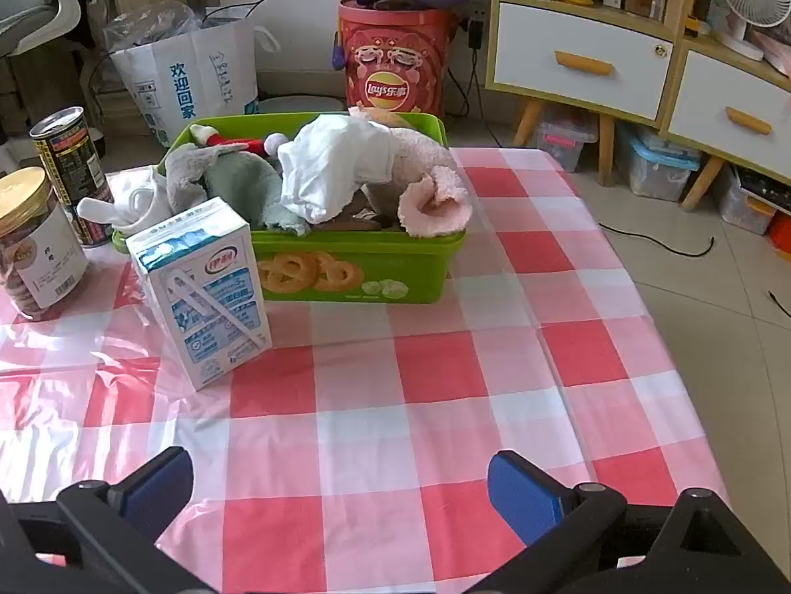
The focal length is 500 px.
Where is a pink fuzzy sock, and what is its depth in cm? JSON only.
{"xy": [435, 197], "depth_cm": 30.8}
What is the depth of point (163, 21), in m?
0.948
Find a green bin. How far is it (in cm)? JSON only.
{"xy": [355, 271], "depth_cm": 33.4}
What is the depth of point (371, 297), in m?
0.354
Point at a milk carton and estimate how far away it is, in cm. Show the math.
Position in the image: (209, 291)
Opposite edges: (156, 317), (257, 269)
Apparent span = √((257 - 156)² + (317 - 269)²) = 112 px
True span ≈ 6.4 cm
Distance from the camera = focal length · true span / apparent span = 500 · 6.4 / 112 = 28.6 cm
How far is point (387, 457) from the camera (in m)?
0.279
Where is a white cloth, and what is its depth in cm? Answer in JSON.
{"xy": [335, 164], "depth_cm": 27.8}
